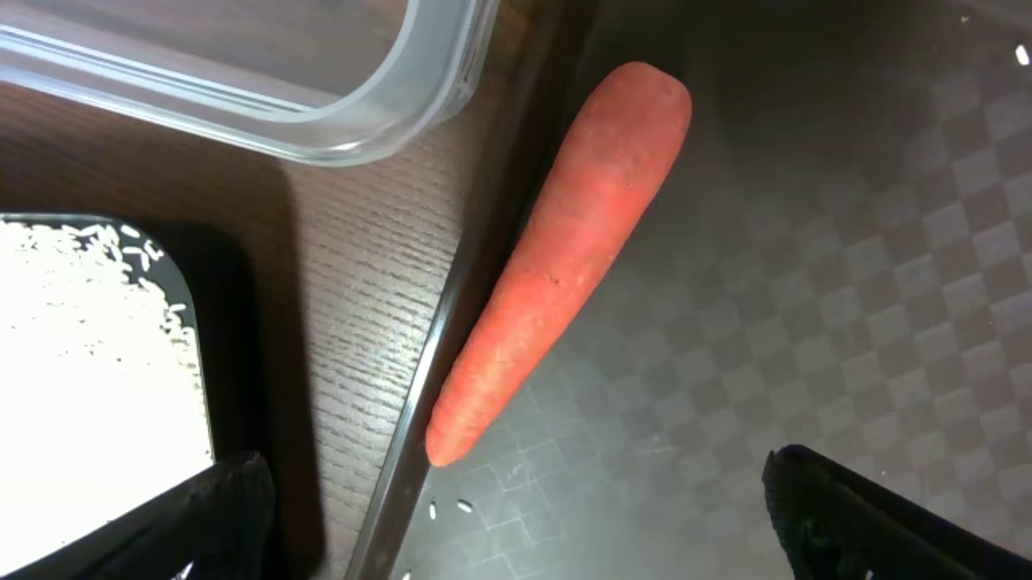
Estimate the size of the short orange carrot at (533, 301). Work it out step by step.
True span: about 13.8 cm
Endpoints: (442, 465), (662, 73)
Span in the image = sqrt((662 - 442)^2 + (465 - 73)^2) = 450 px
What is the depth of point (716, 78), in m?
0.158
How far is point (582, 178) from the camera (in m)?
0.139
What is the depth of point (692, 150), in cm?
16.3
